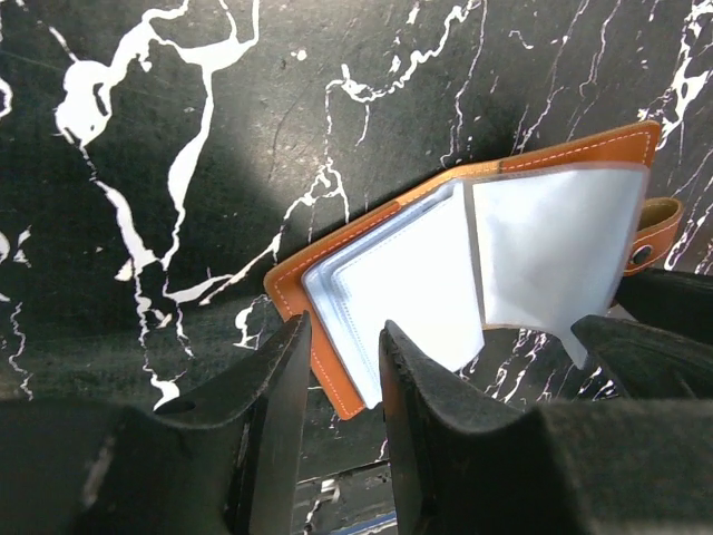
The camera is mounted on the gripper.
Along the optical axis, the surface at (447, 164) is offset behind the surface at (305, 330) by 3 centimetres.
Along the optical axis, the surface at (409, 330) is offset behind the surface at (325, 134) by 5 centimetres.
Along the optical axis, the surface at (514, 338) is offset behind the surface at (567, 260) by 9 centimetres.
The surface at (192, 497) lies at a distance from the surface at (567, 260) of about 16 centimetres.
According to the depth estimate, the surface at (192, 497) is 5 centimetres from the camera.
